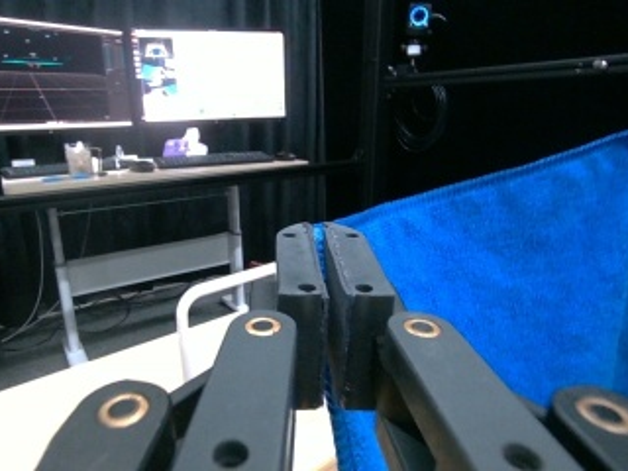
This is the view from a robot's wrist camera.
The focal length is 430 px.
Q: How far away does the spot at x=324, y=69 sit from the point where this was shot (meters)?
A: The depth is 1.556m.
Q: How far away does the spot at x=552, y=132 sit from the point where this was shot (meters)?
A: The depth is 1.235m.
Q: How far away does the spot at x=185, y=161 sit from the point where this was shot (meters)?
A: The depth is 1.455m.
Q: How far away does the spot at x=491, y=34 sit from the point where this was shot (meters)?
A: The depth is 1.317m.
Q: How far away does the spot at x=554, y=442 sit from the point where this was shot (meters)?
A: The depth is 0.053m.
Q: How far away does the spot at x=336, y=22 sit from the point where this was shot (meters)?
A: The depth is 1.514m.
